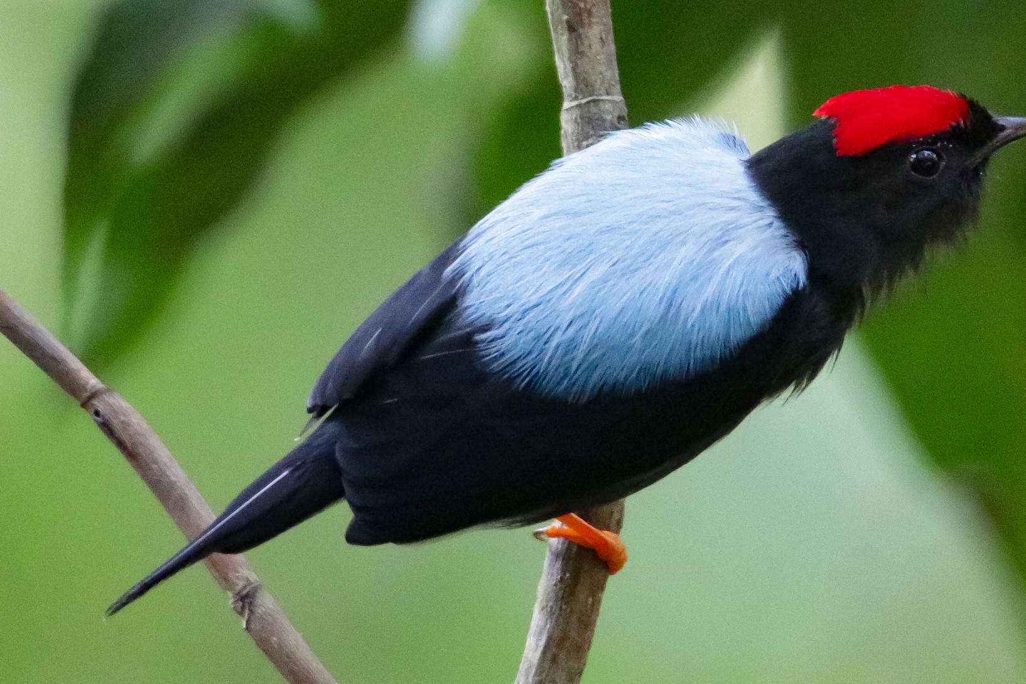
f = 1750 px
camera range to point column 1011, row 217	10.4 inches.
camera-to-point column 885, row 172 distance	8.6 inches.
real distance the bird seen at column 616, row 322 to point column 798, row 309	0.9 inches.
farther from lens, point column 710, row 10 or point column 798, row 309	Point column 710, row 10.
